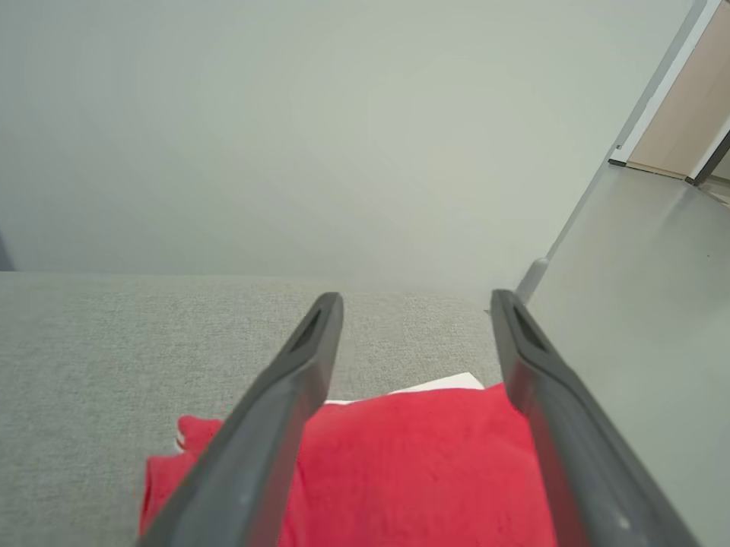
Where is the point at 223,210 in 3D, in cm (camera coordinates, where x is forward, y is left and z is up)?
(58.6, 21.1, 9.5)

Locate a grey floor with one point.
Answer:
[677, 342]

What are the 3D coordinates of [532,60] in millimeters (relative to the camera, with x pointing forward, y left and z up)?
(532, -249, 318)

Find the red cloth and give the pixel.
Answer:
(410, 463)

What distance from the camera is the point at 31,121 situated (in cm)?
47.3

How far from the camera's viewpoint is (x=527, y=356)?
0.079m

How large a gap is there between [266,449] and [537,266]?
0.839 m

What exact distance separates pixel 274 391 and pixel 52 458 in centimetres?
19.9

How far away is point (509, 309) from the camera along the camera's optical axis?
0.095 metres

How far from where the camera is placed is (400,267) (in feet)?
2.367

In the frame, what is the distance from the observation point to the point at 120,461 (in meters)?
0.207

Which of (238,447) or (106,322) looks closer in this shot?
(238,447)

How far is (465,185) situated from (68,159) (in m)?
0.571

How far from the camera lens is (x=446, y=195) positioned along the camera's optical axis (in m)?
0.648

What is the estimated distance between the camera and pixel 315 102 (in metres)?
0.516

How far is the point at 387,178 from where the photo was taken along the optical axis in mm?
605

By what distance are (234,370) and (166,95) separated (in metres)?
0.388

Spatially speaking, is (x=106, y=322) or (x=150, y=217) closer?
(x=106, y=322)
